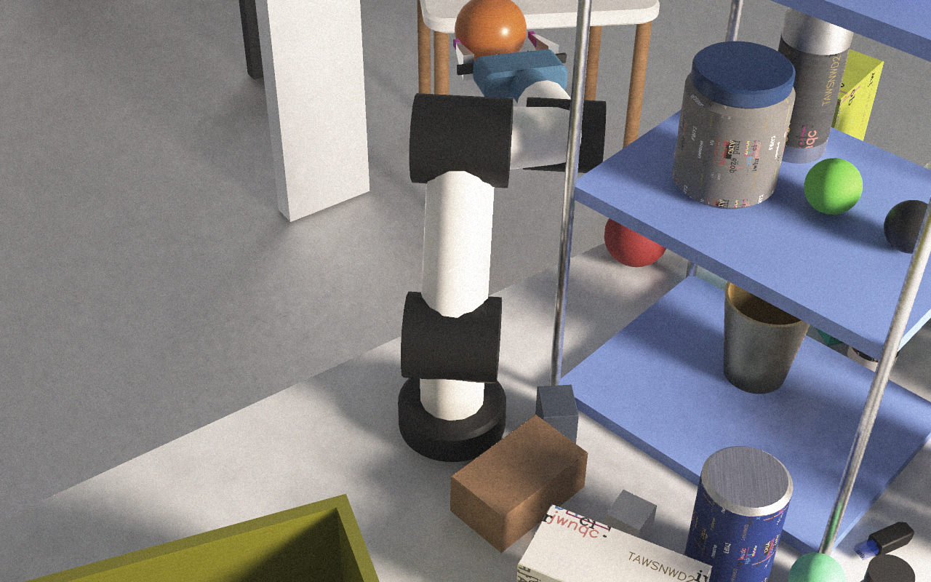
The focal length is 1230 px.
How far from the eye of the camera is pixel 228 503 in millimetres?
1027

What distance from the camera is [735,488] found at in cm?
88.7

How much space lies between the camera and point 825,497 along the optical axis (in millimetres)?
1022

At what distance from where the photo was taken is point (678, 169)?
954mm

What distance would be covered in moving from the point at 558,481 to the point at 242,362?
1.30m

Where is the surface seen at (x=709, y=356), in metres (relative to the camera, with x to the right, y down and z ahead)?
(0.227, 0.061, 1.148)

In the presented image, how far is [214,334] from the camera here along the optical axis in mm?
2265

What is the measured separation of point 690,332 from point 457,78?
6.157 ft

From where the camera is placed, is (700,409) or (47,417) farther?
(47,417)

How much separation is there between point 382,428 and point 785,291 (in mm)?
390

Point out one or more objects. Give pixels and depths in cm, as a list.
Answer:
- block (558,409): 106.2 cm
- can (739,513): 87.5 cm

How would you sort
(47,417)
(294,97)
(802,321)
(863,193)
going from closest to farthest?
(863,193)
(802,321)
(47,417)
(294,97)

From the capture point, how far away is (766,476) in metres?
0.90

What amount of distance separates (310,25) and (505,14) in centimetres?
95.7

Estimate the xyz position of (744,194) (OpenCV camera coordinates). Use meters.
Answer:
(0.211, -0.073, 0.934)

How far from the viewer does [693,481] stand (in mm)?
1047

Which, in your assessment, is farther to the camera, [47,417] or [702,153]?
[47,417]

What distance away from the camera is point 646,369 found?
1135 millimetres
